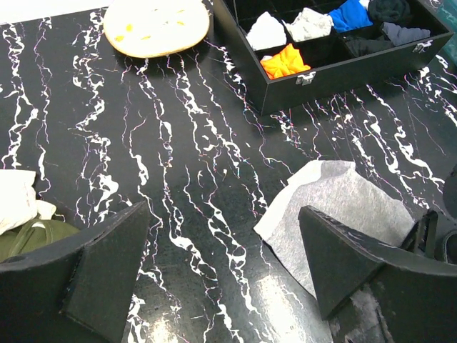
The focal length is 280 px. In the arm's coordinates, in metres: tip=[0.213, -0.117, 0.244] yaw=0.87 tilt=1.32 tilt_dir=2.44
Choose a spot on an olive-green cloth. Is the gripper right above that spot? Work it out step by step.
Olive-green cloth: at (29, 236)
Going straight down, the gripper lands at: (221, 268)
Error right in the picture ≈ -0.239 m
Error up in the picture ≈ 0.030 m
Picture right, in the arm's axes = (cos(yaw), sin(yaw)) = (cos(0.87), sin(0.87)) = (0.645, 0.764)
Picture up, in the arm's axes = (-sin(yaw), cos(yaw)) = (-0.764, 0.645)
Move = error right * picture right + error up * picture up = -0.239 * (0.645, 0.764) + 0.030 * (-0.764, 0.645) = (-0.177, -0.163) m
Goal = tip + move = (0.213, -0.117) + (-0.177, -0.163) = (0.036, -0.280) m
Length of the move = sqrt((-0.177)^2 + (-0.163)^2) = 0.241 m
Lined up (within 0.02 m)? 0.241 >= 0.02, so no
